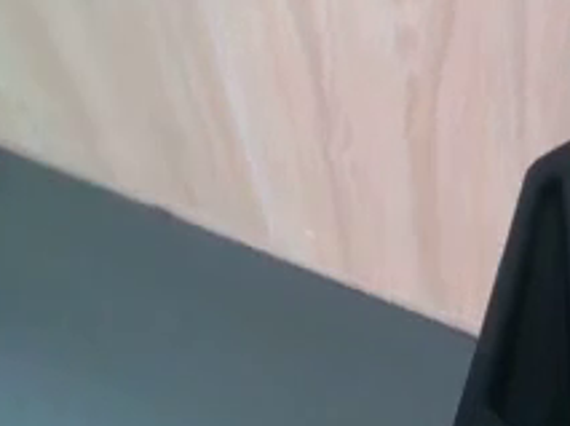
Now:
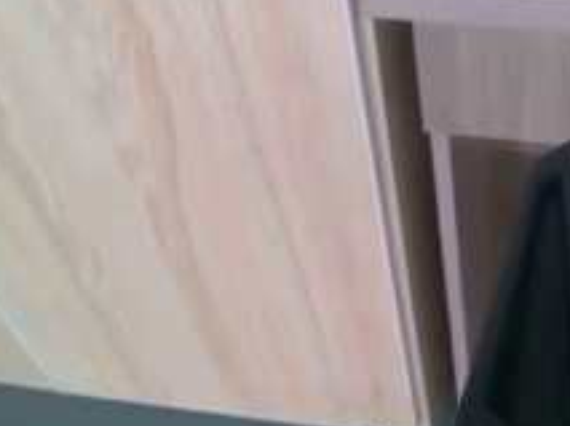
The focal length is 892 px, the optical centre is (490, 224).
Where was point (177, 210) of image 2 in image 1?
[432, 98]
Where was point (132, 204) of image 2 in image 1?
[395, 86]
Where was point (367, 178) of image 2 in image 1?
out of view
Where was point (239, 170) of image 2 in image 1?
[497, 69]
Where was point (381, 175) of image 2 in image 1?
out of view
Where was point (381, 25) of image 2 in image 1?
out of view
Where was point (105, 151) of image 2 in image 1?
[388, 31]
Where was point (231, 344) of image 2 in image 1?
[440, 237]
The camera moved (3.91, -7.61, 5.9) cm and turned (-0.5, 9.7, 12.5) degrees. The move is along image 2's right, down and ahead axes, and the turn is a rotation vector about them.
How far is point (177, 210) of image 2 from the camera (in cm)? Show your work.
In image 1: (432, 98)
Lens distortion: small
Without the rotation = (432, 98) rotated by (0.5, -9.7, -12.5) degrees = (250, 119)
Disparity in y = 119 - 210 = -91 px
Pixels from centre = 119 - 224 = -105 px
Depth = (focal length * move down - pixels from centre * move ahead) / disparity = (892 * (-7.61) - (-105) * 5.9) / (-91) = (-6788.12 - (-619.5)) / (-91) = -6168.62 / (-91) = 67.8 cm
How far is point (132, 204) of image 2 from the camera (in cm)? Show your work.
In image 1: (395, 86)
Lens distortion: small
Without the rotation = (395, 86) rotated by (0.5, -9.7, -12.5) degrees = (209, 115)
Disparity in y = 115 - 204 = -89 px
Pixels from centre = 115 - 224 = -109 px
Depth = (focal length * move down - pixels from centre * move ahead) / disparity = (892 * (-7.61) - (-109) * 5.9) / (-89) = (-6788.12 - (-643.1)) / (-89) = -6145.02 / (-89) = 69.0 cm
